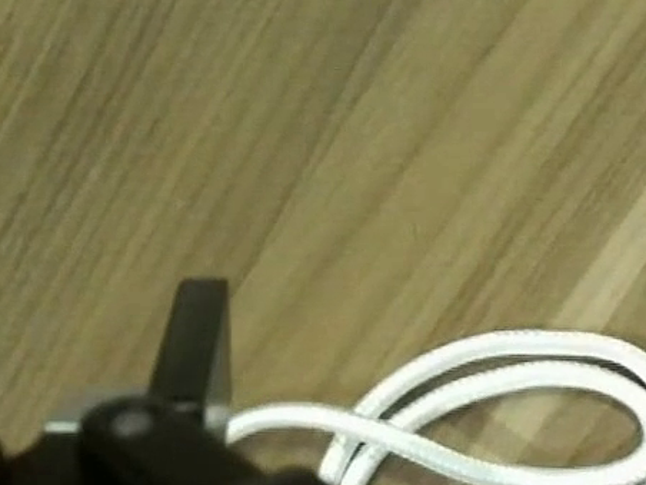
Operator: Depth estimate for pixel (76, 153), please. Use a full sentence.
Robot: Pixel (76, 153) lies at roughly 27 centimeters from the camera.
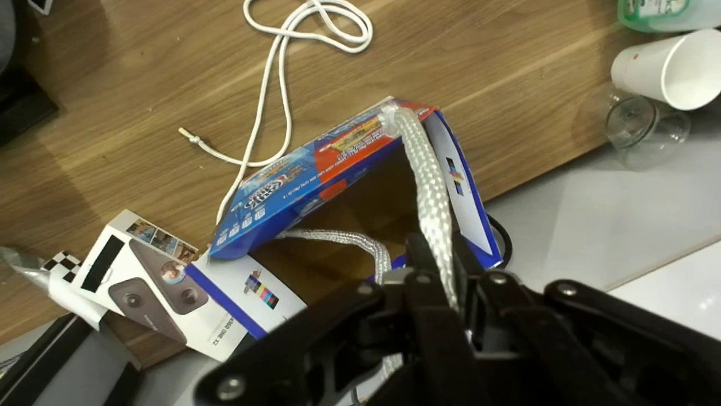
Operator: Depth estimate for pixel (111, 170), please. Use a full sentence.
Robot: Pixel (111, 170) lies at roughly 55 centimeters from the camera.
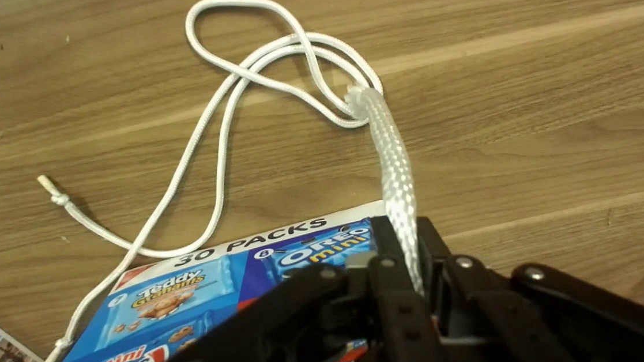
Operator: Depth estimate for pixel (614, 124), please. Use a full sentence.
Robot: Pixel (614, 124) lies at roughly 36 centimeters from the camera.
